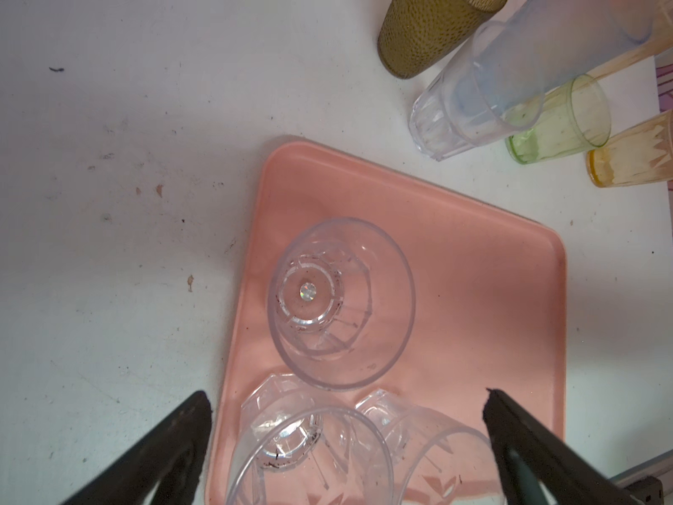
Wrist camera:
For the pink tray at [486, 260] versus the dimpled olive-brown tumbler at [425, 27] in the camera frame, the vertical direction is down.
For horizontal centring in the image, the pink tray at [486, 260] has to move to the left.
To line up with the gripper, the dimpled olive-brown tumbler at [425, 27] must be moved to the left in this image.
